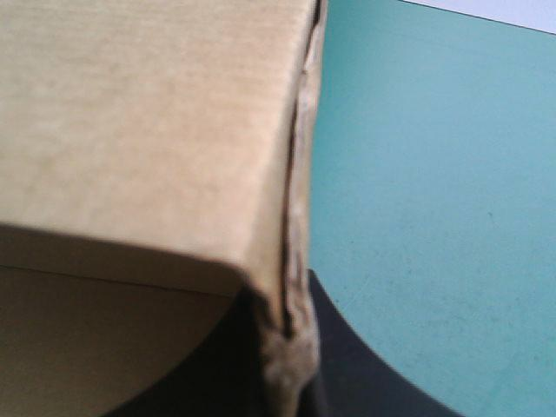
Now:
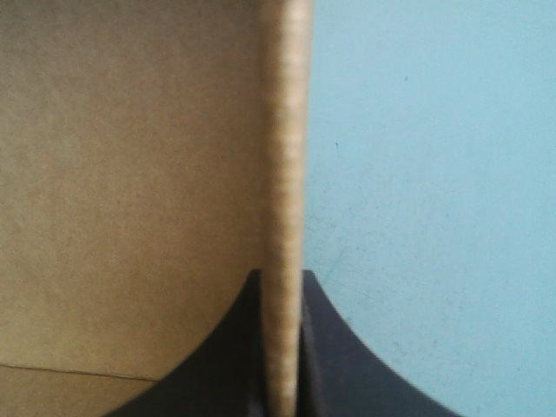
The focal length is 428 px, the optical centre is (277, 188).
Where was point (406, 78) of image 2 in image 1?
out of view
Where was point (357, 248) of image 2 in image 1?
[517, 341]
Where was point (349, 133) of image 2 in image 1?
[491, 190]
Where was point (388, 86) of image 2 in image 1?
[537, 145]
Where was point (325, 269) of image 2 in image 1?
[469, 366]
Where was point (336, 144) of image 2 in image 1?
[474, 201]
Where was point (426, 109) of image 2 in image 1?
out of view
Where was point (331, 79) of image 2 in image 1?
[462, 131]
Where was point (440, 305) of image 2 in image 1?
out of view
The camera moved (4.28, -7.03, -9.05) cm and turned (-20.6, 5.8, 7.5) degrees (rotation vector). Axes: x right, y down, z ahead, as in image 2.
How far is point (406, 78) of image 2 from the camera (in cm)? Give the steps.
Same point in image 1: out of view, so can't triangulate
Estimated depth ~ 38.2 cm
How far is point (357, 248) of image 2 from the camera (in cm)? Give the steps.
Same point in image 1: (517, 341)
Lens distortion: small
With the camera's turn undone = (517, 341) rotated by (20.6, -5.8, -7.5) degrees = (460, 152)
Disparity in x = 460 - 357 = 103 px
Pixels from centre = 460 - 277 = 183 px
Depth = (focal length * move right - pixels from centre * move ahead) / disparity = (428 * 4.28 - 183 * (-9.05)) / 103 = (1831.84 - (-1656.15)) / 103 = 3487.99 / 103 = 33.9 cm
